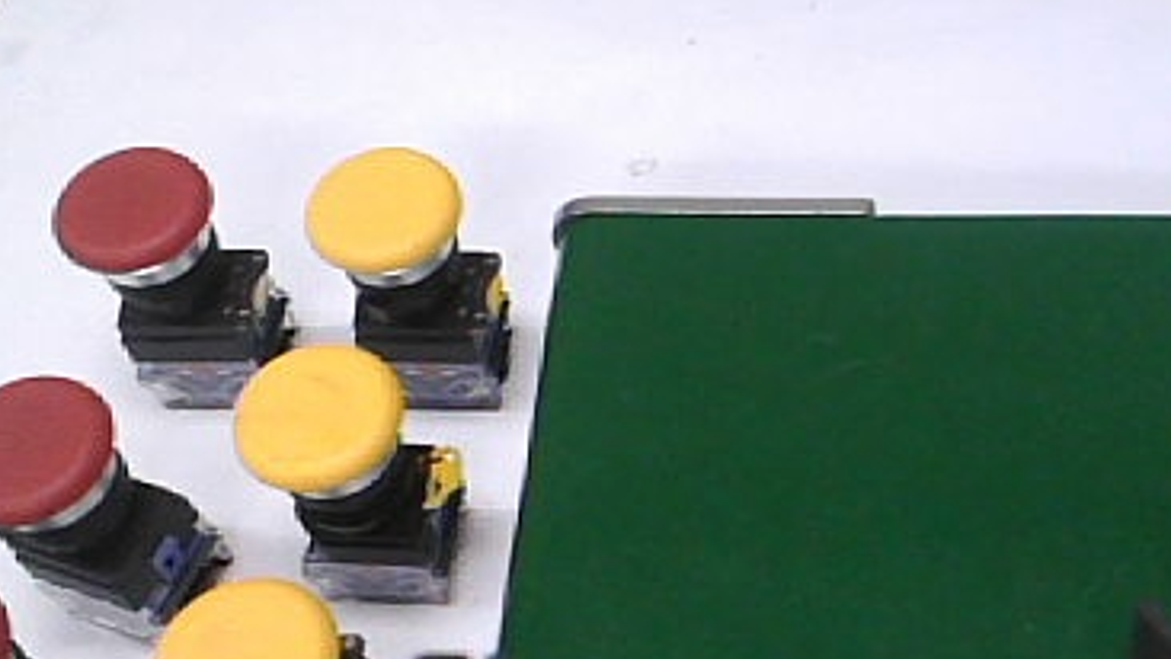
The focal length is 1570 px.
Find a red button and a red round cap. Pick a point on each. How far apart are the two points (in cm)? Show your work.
Red button: at (135, 206), depth ≈ 39.1 cm
Red round cap: at (27, 452), depth ≈ 35.2 cm
Offset in the image plane ≈ 6.0 cm
Depth offset = 39.1 − 35.2 = 3.9 cm
Distance = √(offset in the image plane² + depth offset²) = √(6.0² + 3.9²) = 7.2 cm
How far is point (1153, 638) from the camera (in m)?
0.121
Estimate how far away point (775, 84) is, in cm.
50.0
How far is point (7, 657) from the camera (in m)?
0.331
